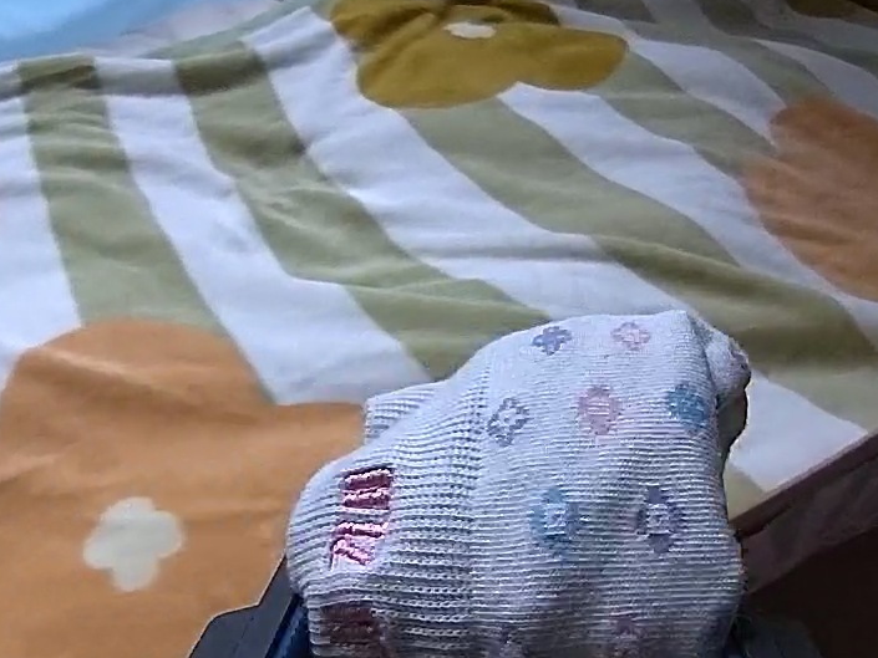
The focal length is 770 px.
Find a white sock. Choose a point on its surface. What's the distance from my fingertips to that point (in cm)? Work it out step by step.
Where the fingertips would meet: at (510, 554), depth ≈ 13.1 cm
White sock: at (519, 556), depth ≈ 8.9 cm
Forward = object depth − fingertip depth = 8.9 − 13.1 = -4.2 cm
Right of the fingertips ≈ 0.1 cm
Down from the fingertips ≈ -1.1 cm
Straight-line distance = √(forward² + right² + down²) = √((-4.2)² + 0.1² + (-1.1)²) = 4.3 cm
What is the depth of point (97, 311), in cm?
38.9
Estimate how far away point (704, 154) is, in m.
0.519
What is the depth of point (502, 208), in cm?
48.8
